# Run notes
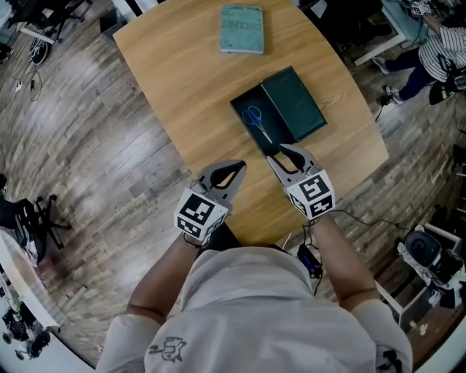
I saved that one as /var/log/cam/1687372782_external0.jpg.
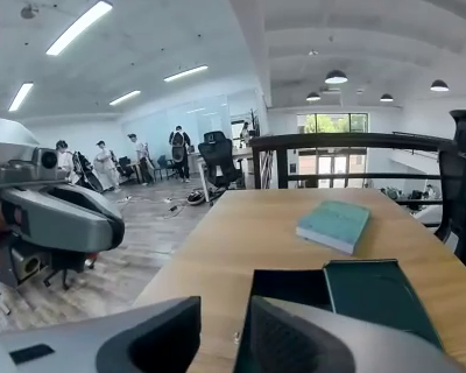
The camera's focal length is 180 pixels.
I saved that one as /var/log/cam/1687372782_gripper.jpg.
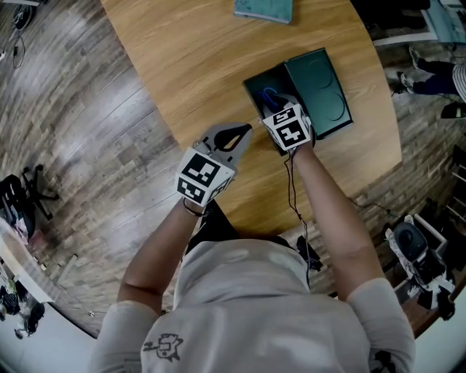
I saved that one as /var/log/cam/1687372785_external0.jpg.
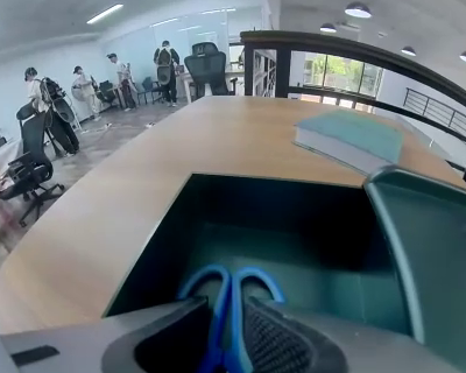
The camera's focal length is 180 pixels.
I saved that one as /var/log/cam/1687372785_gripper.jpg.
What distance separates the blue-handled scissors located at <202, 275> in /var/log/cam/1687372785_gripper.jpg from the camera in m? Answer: 0.11 m
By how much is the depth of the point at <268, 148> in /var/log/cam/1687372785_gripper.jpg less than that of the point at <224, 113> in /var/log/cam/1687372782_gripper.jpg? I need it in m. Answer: 4.86 m
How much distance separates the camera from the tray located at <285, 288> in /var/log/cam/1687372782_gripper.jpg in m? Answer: 0.28 m
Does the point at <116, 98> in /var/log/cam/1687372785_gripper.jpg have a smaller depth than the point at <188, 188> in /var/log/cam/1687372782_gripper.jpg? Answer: no
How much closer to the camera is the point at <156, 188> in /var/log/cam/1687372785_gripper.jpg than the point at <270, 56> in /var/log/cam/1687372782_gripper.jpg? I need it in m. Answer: 4.20 m
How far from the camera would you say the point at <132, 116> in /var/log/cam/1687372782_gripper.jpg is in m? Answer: 5.47 m
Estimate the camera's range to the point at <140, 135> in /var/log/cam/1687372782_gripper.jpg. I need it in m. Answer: 5.60 m
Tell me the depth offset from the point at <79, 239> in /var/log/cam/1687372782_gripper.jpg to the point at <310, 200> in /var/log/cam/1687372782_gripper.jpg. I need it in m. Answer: 0.62 m
